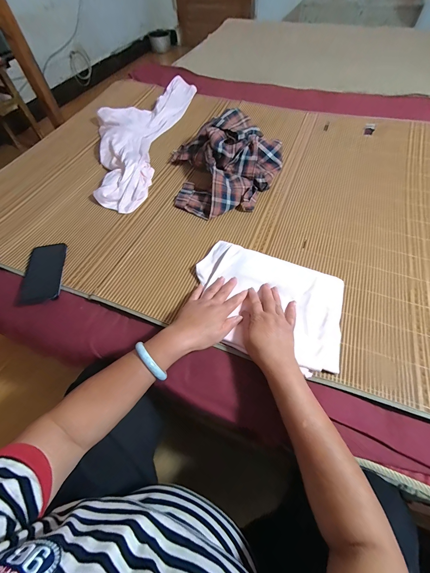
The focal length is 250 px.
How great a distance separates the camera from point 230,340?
45.8 centimetres

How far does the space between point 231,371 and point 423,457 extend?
30.9cm

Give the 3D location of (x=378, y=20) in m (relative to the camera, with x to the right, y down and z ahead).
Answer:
(1.128, -1.843, 1.719)

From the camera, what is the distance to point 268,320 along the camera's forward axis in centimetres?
44.1

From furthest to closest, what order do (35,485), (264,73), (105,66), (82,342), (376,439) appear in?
(105,66)
(264,73)
(82,342)
(376,439)
(35,485)

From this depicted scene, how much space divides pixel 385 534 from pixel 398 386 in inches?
8.73

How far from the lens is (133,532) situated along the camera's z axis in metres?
0.250

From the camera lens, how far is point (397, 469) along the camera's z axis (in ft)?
1.244

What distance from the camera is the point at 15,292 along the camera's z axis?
53.5 centimetres

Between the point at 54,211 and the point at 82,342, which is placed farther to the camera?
the point at 54,211

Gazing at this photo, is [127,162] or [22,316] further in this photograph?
[127,162]

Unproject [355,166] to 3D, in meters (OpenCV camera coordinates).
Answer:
(0.442, -0.378, 0.780)

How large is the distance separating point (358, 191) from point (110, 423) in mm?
825

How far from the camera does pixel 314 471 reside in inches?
12.29

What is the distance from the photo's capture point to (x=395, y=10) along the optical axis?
1.667 meters

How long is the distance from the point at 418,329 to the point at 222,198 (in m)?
0.513

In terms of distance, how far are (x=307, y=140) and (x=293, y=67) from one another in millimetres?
901

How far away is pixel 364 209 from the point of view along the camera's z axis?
26.66 inches

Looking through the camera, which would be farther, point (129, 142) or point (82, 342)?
point (129, 142)

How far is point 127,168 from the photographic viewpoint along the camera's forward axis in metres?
0.675

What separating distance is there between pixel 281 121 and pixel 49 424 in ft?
3.557

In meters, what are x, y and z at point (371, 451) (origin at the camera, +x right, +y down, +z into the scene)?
(0.241, 0.254, 0.384)

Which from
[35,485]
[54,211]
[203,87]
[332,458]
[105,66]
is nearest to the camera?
[35,485]
